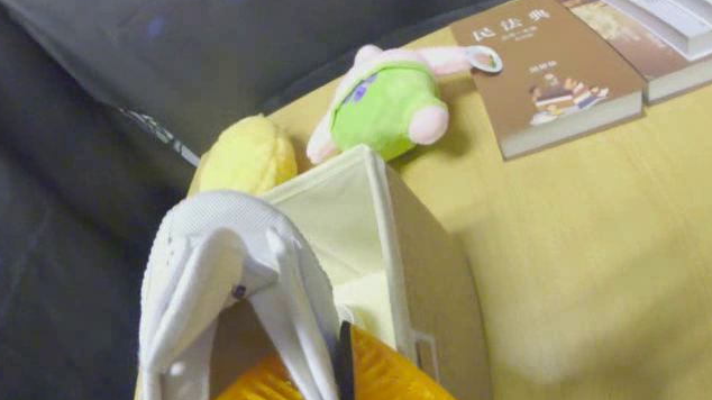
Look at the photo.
I'd like the distance from the camera to the spot at (516, 141).
The distance from the camera to the spot at (516, 141) is 329 mm.

how far the spot at (592, 219) from the spot at (212, 38)
The vector from the spot at (592, 219) to the spot at (212, 38) has a length of 704 mm.

Is the spot at (623, 351) nearer than 160 mm to the camera or not?
nope

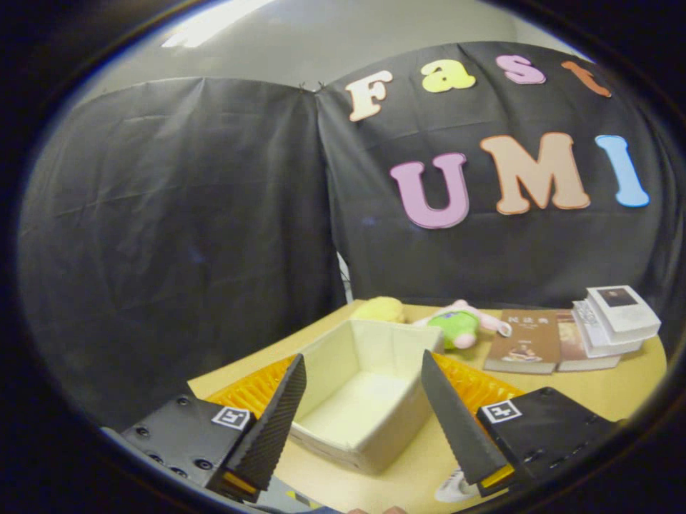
I'd like the distance from the camera to the spot at (385, 392).
The distance from the camera to the spot at (385, 392) is 362 mm.

how far the spot at (211, 127) from the spot at (491, 202)
The vector from the spot at (211, 127) to the spot at (491, 202) has a length of 1091 mm.

Is the spot at (491, 202) nearer than 900 mm to the camera or not?
yep

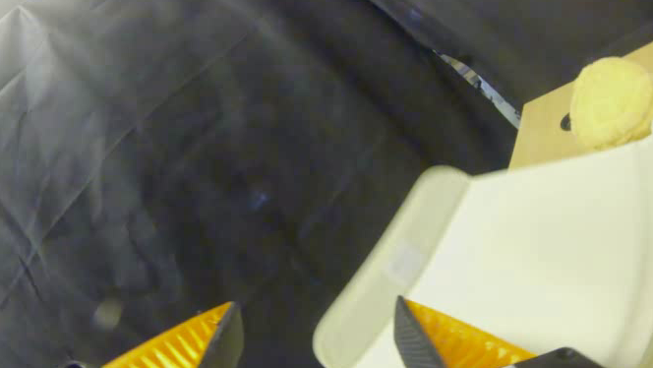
I'd like the distance from the camera to the spot at (450, 87).
The distance from the camera to the spot at (450, 87) is 755 mm.

how far the spot at (129, 303) from the spot at (99, 226)
The vector from the spot at (129, 303) to the spot at (99, 226) has a length of 176 mm.

Is the spot at (91, 16) nearer than 1000 mm to the camera or not?
yep

